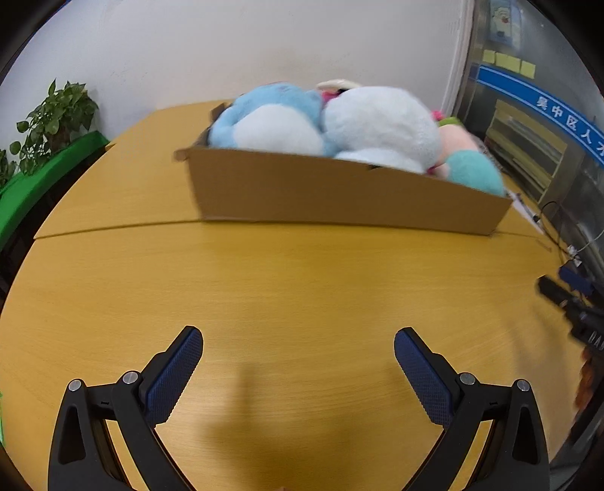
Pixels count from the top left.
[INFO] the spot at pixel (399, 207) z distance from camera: 23.7 cm
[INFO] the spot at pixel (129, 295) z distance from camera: 17.1 cm
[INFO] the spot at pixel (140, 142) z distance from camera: 41.7 cm
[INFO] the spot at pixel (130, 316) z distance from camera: 15.9 cm
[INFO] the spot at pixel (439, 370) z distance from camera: 7.0 cm
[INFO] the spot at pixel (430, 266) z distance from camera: 22.5 cm
